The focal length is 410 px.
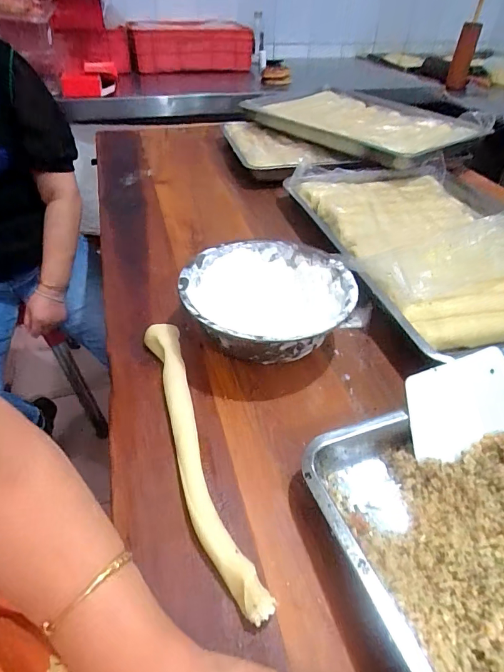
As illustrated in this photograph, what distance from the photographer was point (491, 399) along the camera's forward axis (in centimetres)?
44.0

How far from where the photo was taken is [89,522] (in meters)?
0.27

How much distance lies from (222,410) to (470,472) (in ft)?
0.87

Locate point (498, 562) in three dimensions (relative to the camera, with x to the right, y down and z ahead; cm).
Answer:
(19.9, 18.3, 33.0)

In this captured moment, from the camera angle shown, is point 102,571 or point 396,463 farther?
point 396,463

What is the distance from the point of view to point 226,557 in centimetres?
33.8

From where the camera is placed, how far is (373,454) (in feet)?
1.38

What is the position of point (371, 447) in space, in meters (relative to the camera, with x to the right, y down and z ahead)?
(0.121, 0.114, 0.417)

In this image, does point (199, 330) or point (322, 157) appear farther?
point (322, 157)

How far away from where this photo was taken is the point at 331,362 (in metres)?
0.53

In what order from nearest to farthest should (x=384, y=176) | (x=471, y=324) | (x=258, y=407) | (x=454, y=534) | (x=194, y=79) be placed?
(x=454, y=534) < (x=258, y=407) < (x=471, y=324) < (x=384, y=176) < (x=194, y=79)

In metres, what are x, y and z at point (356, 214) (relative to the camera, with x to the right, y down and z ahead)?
(0.200, -0.232, 0.793)

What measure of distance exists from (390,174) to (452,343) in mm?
516

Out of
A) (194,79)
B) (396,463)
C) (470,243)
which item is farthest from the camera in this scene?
(194,79)

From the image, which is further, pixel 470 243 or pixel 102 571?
pixel 470 243

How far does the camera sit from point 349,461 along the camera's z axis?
414 mm

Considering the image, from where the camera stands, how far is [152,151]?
111.9 centimetres

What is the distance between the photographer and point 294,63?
1.98 meters

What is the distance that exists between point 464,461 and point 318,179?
2.193 ft

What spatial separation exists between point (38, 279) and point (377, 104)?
1.08 m

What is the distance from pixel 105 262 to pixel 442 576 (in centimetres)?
80.8

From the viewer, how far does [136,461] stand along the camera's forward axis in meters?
0.43

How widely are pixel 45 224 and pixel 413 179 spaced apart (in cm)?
76.2
